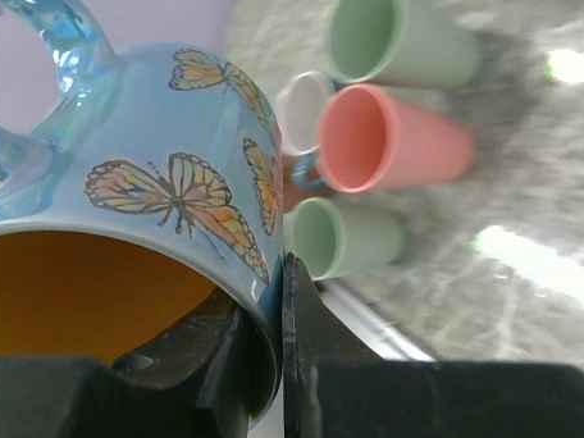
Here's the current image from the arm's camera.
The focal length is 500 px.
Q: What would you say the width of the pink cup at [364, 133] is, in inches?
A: About 2.8 inches.
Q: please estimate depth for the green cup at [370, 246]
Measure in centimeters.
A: About 47.6 centimeters.
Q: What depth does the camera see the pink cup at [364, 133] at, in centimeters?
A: About 45.2 centimeters.
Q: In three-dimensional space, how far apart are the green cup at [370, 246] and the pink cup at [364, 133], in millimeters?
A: About 106 millimeters.
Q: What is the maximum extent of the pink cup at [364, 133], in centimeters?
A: About 14.1 centimeters.
